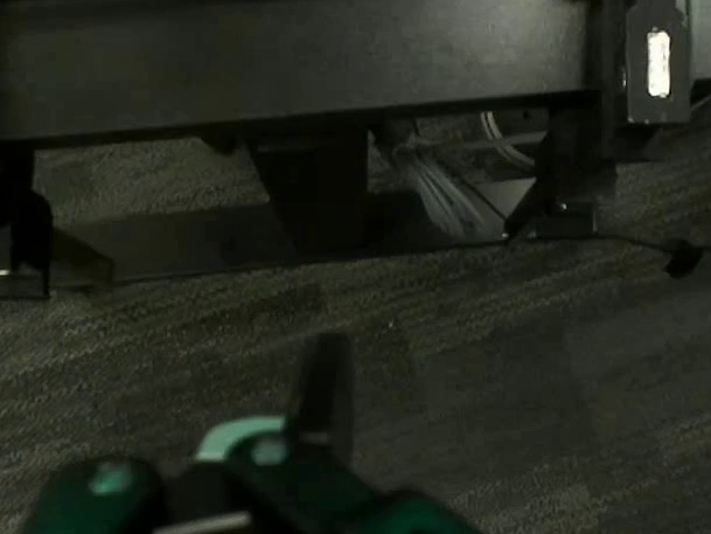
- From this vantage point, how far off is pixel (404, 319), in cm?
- 109.2 cm
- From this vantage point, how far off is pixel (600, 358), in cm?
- 107.1 cm
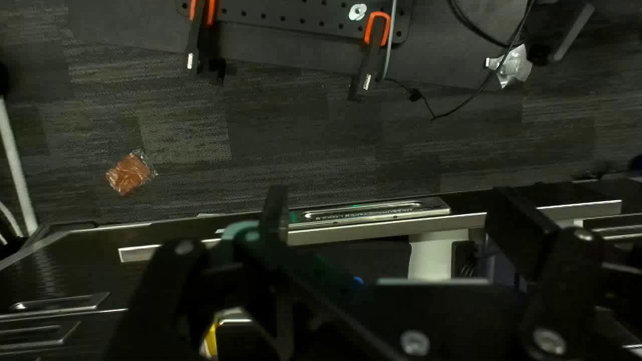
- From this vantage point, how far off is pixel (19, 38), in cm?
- 131.7 cm
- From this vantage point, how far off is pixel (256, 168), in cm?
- 138.0 cm
